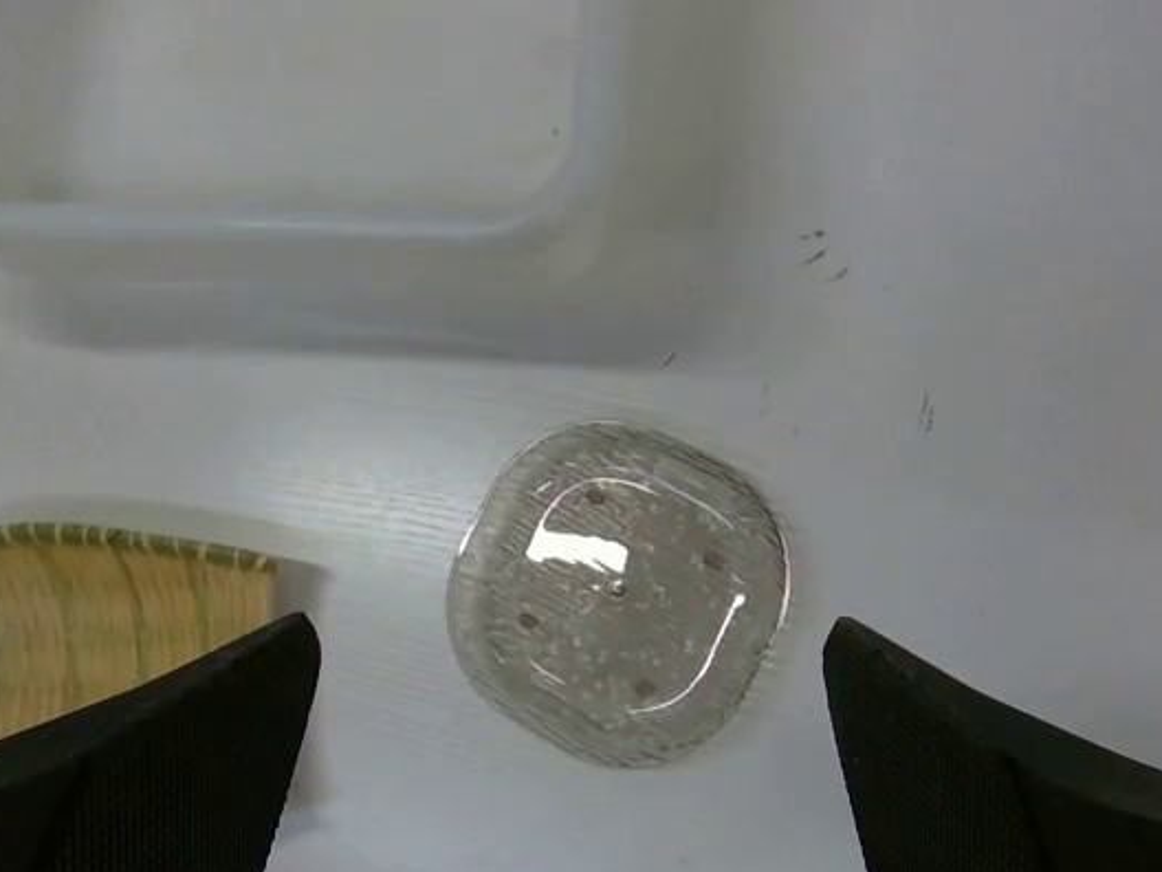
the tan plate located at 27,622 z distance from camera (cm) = 44.4
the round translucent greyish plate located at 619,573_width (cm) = 14.7
